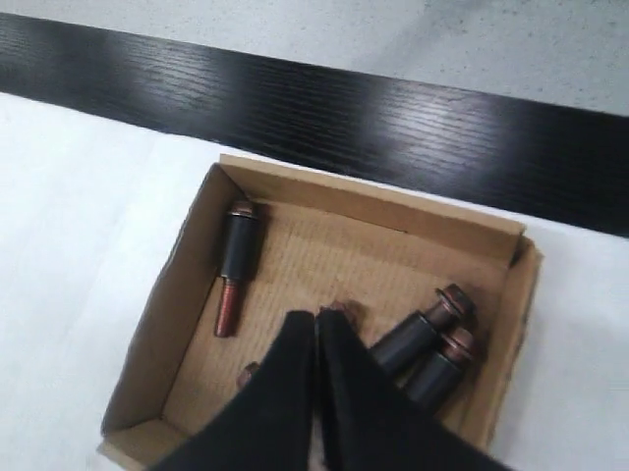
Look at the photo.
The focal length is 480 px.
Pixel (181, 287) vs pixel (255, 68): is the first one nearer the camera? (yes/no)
yes
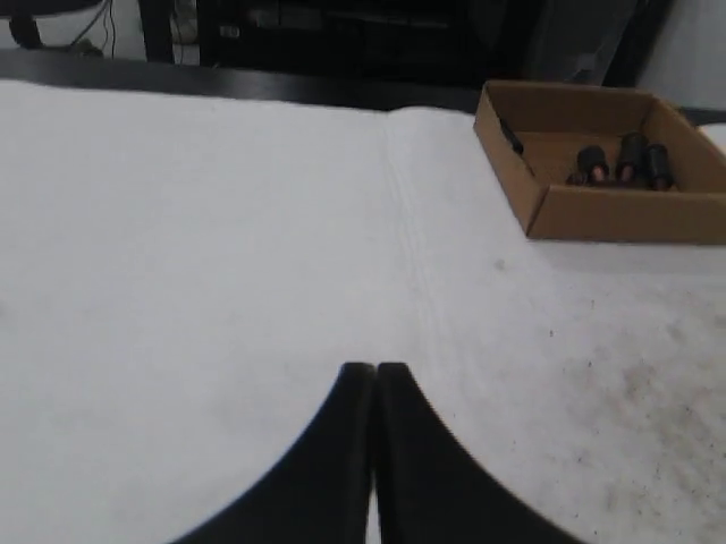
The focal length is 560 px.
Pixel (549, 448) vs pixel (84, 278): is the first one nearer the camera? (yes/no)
yes
